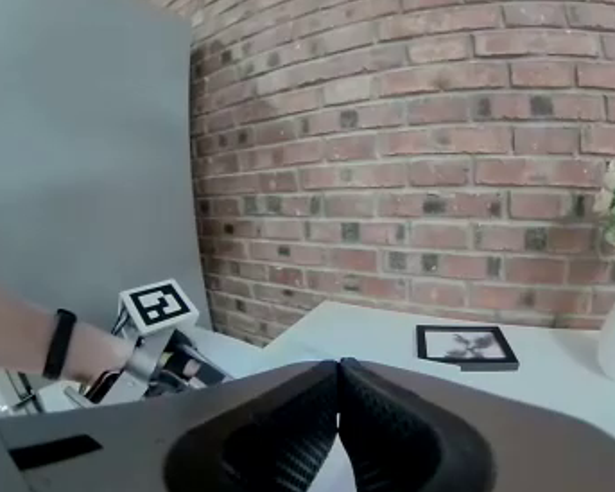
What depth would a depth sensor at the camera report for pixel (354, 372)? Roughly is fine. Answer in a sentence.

The camera is separated from pixel (354, 372) by 0.10 metres.

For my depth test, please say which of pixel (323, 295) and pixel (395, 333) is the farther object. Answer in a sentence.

Depth comparison of pixel (323, 295) and pixel (395, 333): the farther is pixel (323, 295).

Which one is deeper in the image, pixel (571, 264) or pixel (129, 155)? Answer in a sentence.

As for pixel (129, 155) and pixel (571, 264), the farther away is pixel (129, 155).

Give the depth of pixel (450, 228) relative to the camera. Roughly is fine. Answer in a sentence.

From where the picture was taken, pixel (450, 228) is about 0.48 metres away.

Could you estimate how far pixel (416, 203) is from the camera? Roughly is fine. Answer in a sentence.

Along the camera's viewing axis, pixel (416, 203) is 0.50 metres out.

